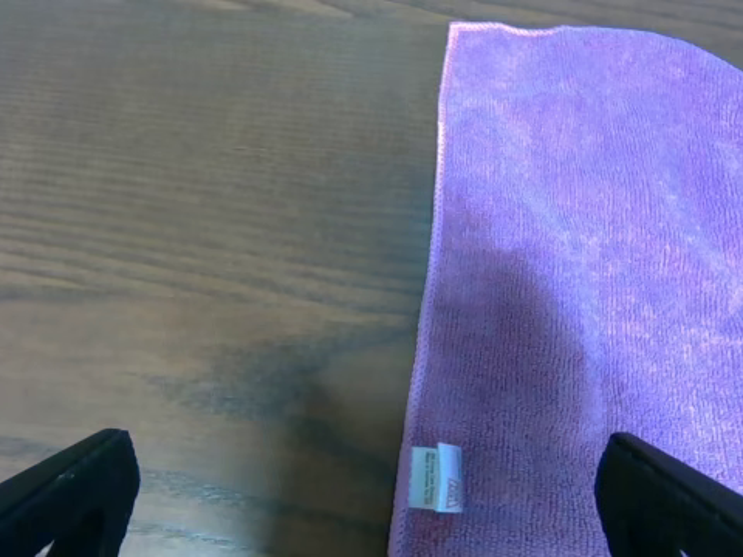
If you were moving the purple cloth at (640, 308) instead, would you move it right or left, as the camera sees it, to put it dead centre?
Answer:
left
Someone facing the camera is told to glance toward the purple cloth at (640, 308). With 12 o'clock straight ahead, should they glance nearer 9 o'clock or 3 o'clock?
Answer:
9 o'clock
